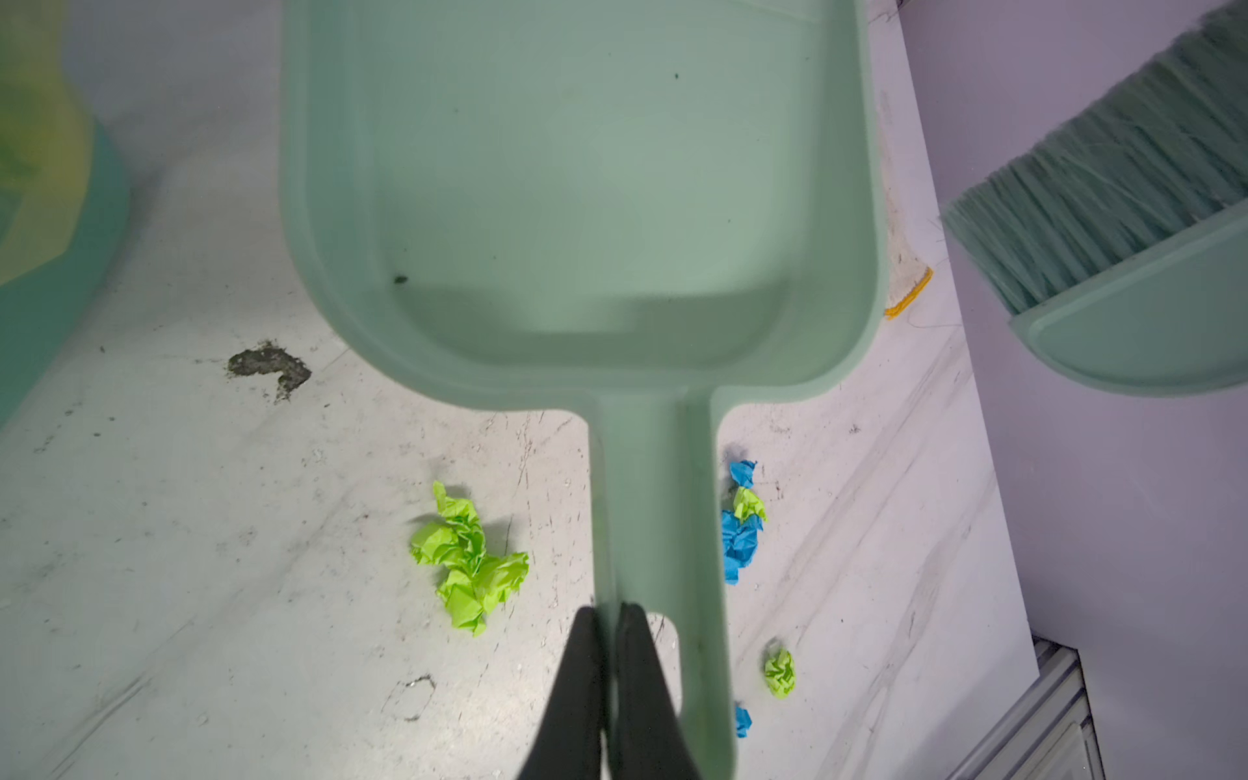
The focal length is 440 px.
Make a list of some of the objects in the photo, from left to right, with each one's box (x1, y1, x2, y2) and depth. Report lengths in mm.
- crumpled green paper: [410, 482, 529, 636]; 227 mm
- crumpled blue paper: [722, 510, 762, 584]; 300 mm
- crumpled blue paper: [729, 460, 757, 489]; 310 mm
- crumpled green paper: [733, 487, 768, 523]; 307 mm
- crumpled green paper: [763, 647, 796, 699]; 310 mm

